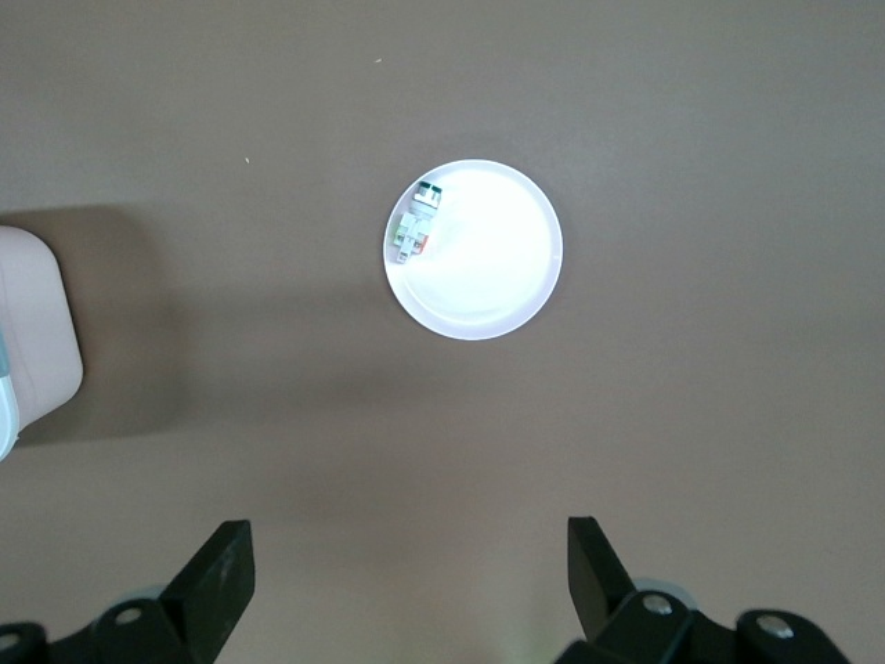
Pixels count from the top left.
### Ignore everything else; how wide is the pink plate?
Approximately 18.4 cm.

